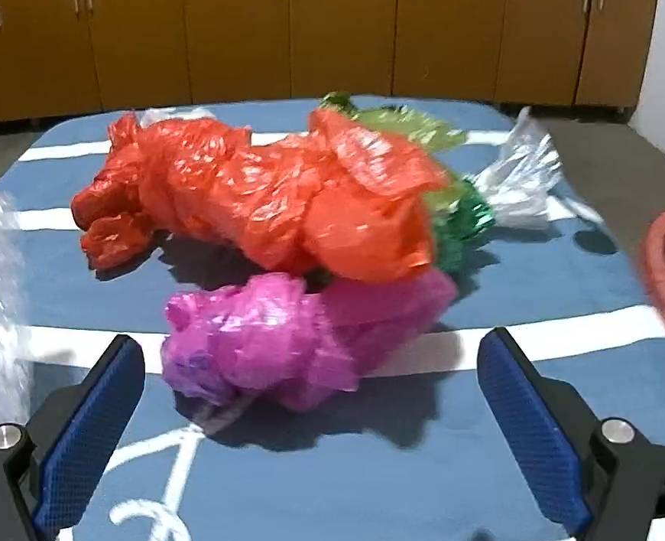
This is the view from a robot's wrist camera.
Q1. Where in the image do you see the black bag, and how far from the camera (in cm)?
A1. Black bag not visible

Q2. What is the distance between the crumpled magenta plastic bag @ [267, 339] and the spot at pixel [251, 430], measured point to point? I need it in cm.
A2. About 5.8 cm

Q3. Between the spot at pixel [443, 42] and the orange plastic bag @ [267, 195], which is nearer the lens?
A3. The orange plastic bag @ [267, 195]

